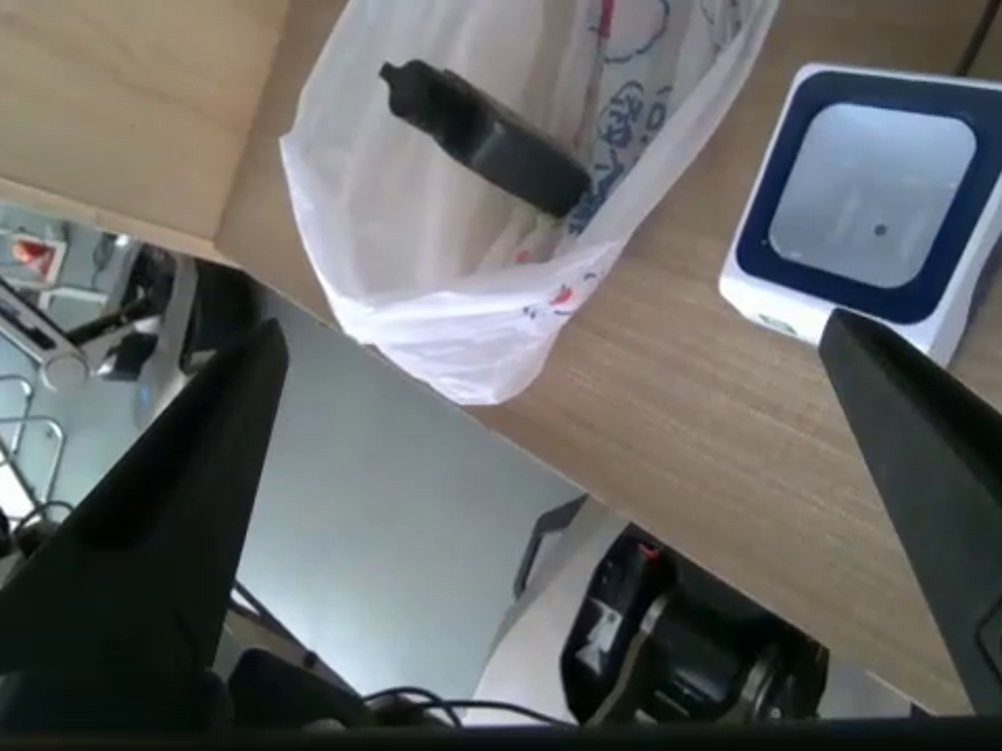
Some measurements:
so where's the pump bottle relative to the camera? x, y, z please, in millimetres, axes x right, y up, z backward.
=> (1, 127, -369)
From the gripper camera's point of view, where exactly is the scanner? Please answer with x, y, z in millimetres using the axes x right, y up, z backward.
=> (157, 70, -275)
